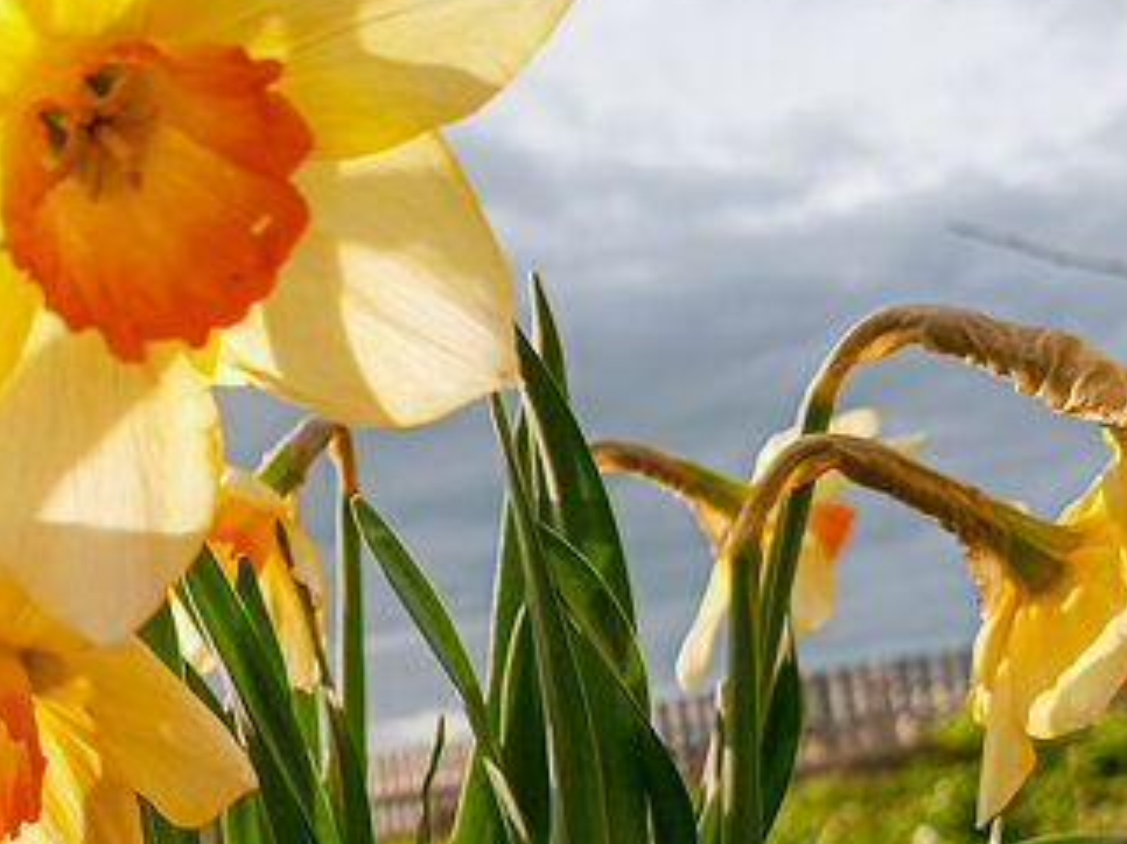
The orange trumpet center at pixel (152, 187) has a width of 2.6 centimeters.
